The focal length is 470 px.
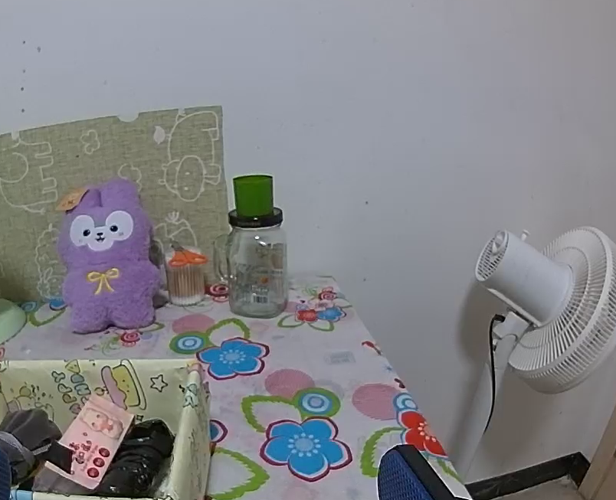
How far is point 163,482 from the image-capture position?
29.9cm

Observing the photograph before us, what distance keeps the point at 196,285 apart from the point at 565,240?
64.9 cm

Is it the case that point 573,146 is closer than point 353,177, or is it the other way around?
point 353,177

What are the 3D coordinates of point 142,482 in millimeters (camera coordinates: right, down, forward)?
(-105, 155, 273)

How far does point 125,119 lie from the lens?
0.66 m

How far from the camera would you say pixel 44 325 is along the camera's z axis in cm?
61.0

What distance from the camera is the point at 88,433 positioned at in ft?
0.98

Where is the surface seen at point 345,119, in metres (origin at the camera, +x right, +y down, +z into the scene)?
(0.067, -0.209, 0.744)

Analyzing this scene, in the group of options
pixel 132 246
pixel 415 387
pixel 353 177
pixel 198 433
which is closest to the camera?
pixel 198 433

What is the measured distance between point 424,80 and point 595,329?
1.552ft

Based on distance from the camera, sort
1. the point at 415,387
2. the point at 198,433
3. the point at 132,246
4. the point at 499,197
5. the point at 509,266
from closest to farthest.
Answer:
the point at 198,433, the point at 132,246, the point at 509,266, the point at 499,197, the point at 415,387

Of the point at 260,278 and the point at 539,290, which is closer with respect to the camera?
the point at 260,278

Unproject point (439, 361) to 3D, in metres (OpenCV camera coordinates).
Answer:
(0.278, 0.218, 0.931)

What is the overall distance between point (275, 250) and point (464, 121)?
434mm

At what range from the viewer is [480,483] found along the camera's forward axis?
1.16 m

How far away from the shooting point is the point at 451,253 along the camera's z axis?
86.1 cm

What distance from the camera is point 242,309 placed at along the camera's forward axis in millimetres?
649

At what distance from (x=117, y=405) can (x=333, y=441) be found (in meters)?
0.20

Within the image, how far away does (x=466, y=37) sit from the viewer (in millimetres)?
748

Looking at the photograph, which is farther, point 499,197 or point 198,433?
point 499,197

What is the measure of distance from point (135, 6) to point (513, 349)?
2.681ft

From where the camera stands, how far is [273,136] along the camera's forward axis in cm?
72.4

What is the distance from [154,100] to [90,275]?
0.28 metres
